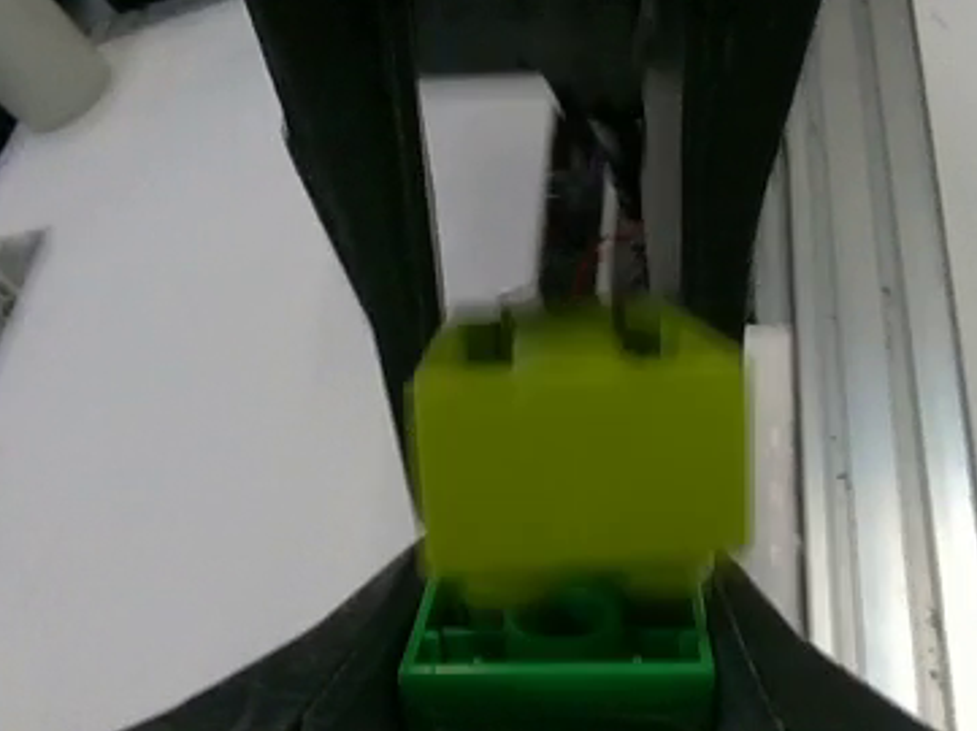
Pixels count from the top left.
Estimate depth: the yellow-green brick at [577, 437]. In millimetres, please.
roughly 99 millimetres

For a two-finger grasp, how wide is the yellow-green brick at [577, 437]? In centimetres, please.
roughly 3.1 centimetres

